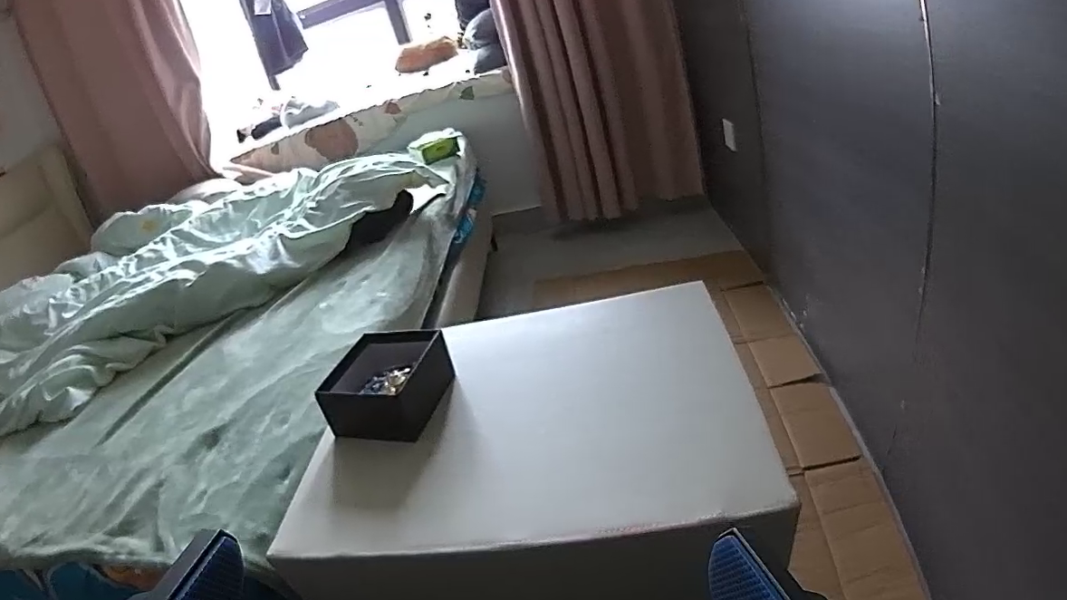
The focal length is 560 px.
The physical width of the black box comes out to 5.4 inches.
